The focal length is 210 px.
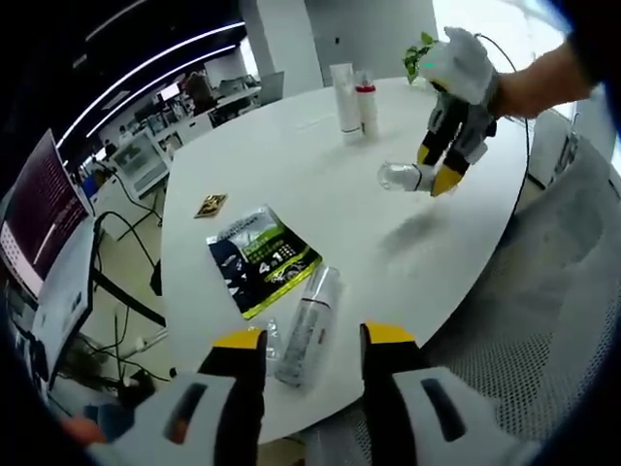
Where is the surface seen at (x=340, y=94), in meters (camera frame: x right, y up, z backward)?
(0.053, 0.281, -0.345)

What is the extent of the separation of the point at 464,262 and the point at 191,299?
0.367 meters

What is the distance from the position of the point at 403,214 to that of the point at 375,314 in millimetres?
150

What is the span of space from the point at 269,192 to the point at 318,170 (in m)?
0.104

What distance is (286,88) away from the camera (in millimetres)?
2371

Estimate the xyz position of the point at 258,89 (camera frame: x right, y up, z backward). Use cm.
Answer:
(-70.0, 180.6, -205.1)

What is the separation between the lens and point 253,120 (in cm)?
77.0

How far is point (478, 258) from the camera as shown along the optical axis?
0.200m

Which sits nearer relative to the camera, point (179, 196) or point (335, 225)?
point (335, 225)

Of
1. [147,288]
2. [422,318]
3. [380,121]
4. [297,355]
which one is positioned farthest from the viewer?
[147,288]

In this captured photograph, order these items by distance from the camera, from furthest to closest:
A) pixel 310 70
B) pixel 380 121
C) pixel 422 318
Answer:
pixel 310 70
pixel 380 121
pixel 422 318

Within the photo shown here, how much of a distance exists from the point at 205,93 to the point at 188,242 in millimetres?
3796

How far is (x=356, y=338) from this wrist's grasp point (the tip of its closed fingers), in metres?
0.089

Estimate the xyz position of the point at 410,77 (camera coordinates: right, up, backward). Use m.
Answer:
(0.601, 0.967, -0.886)

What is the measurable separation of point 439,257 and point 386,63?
307.8 cm

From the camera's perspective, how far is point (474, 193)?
0.886 feet

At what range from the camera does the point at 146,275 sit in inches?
52.18

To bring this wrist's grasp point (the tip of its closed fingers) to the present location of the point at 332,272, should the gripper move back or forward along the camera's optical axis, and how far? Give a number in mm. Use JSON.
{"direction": "forward", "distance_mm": 91}

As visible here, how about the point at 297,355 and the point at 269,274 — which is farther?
the point at 269,274

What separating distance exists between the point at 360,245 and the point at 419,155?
149 mm

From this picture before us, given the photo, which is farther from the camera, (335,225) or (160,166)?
(160,166)

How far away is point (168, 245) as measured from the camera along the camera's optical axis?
0.332 metres

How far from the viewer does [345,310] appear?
0.203m

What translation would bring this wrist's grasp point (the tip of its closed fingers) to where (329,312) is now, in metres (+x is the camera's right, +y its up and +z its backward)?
(0.017, -0.026, -0.063)

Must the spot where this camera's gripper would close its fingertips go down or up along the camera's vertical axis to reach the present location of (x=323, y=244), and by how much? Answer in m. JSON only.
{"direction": "up", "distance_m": 0.036}

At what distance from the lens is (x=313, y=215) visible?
302 mm

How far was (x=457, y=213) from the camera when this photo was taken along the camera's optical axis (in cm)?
25.3
